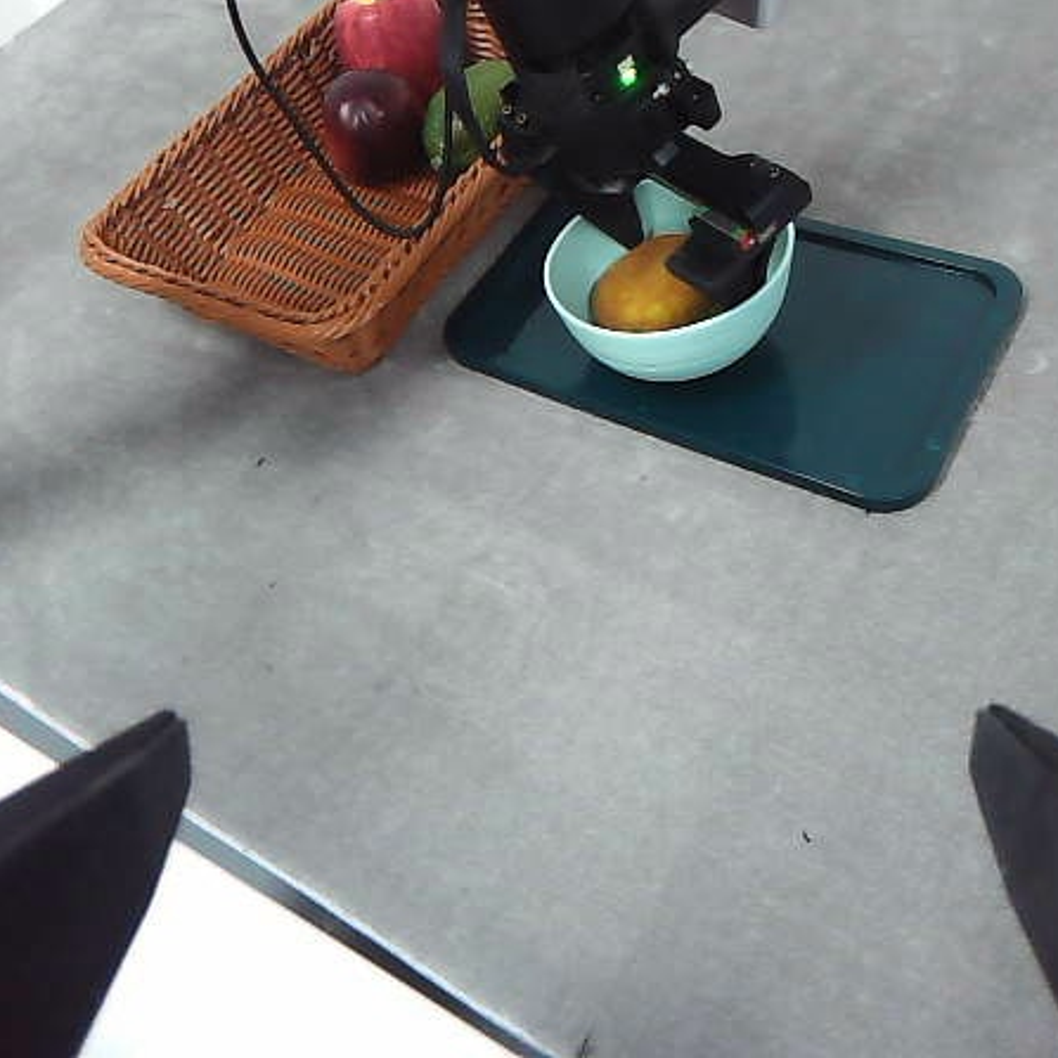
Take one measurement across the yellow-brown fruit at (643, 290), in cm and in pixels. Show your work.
Physical size ≈ 4.6 cm
Edge pixels: (591, 311), (677, 277)
Size in pixels = √((677 - 591)² + (311 - 277)²) = 92 px
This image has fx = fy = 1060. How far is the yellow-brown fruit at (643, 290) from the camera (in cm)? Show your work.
Distance = focal length · physical size / size in pixels = 1060 · 4.6 / 92 = 53.0 cm
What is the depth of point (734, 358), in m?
0.501
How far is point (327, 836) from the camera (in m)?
0.423
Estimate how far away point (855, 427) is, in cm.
49.8
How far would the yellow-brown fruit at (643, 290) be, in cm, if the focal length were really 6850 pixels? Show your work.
Distance = focal length · physical size / size in pixels = 6850 · 4.6 / 92 = 342.5 cm
